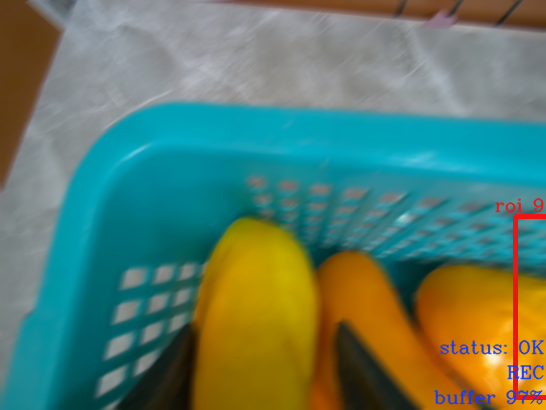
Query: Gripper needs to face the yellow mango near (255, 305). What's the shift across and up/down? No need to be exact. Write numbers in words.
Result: Left: four millimetres, up: twenty-nine millimetres
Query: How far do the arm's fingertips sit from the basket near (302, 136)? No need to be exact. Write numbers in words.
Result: Seventy-six millimetres
